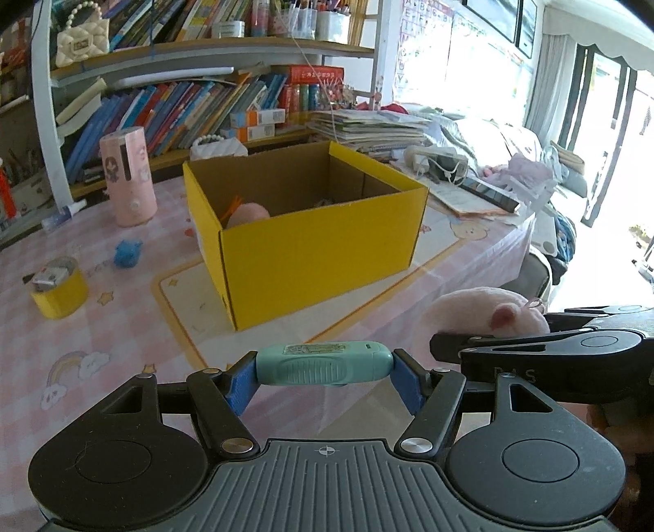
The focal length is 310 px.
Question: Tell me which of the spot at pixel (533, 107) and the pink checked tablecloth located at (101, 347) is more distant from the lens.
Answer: the spot at pixel (533, 107)

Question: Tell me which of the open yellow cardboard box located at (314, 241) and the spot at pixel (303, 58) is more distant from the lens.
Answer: the spot at pixel (303, 58)

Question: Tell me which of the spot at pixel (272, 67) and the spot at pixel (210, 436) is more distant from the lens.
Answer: the spot at pixel (272, 67)

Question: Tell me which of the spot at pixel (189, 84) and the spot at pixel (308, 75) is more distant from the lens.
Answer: the spot at pixel (308, 75)

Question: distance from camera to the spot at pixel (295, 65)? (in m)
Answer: 0.767 m

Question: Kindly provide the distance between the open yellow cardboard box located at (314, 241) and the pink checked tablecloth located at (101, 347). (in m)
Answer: 0.256 m

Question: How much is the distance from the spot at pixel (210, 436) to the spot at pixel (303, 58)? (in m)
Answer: 1.215 m

